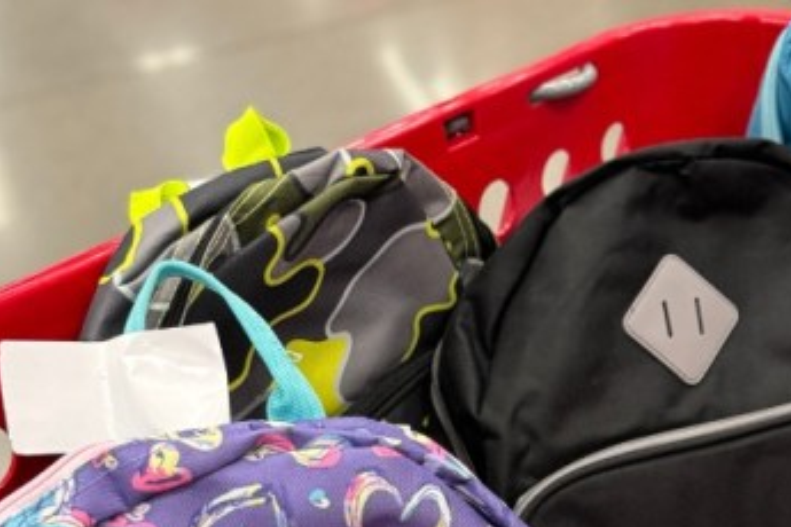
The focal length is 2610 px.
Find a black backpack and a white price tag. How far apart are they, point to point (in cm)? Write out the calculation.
Black backpack: pixel (773, 505), depth ≈ 134.4 cm
White price tag: pixel (113, 388), depth ≈ 123.6 cm
Offset across the image ≈ 32.6 cm
Depth offset = 134.4 - 123.6 = 10.8 cm
Total distance = √(offset across the image² + depth offset²) = √(32.6² + 10.8²) = 34.3 cm
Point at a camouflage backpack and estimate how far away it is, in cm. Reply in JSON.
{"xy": [310, 269], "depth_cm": 133.5}
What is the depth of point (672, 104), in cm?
156.2
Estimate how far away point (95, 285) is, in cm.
130.1
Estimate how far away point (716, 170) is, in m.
1.411
